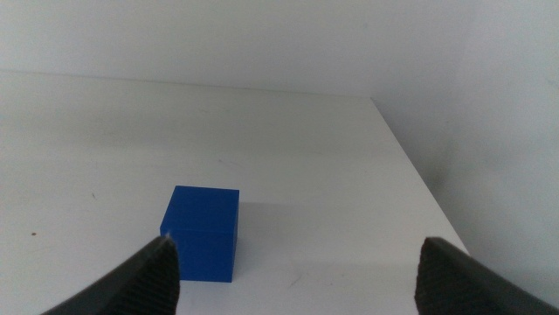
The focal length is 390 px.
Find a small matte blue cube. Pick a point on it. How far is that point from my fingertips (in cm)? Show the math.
Where the fingertips would meet: at (298, 266), depth: about 11.9 cm
Small matte blue cube: at (201, 218), depth: about 27.9 cm
Ahead = object depth - fingertip depth = 27.9 - 11.9 = 16.0 cm
Right of the fingertips: about -5.9 cm
Down from the fingertips: about 0.9 cm
Total distance = sqrt(ahead^2 + right^2 + down^2) = sqrt(16.0^2 + (-5.9)^2 + 0.9^2) = 17.1 cm
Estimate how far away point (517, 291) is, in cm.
8.5
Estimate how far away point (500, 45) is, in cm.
54.9
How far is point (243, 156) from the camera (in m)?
0.46
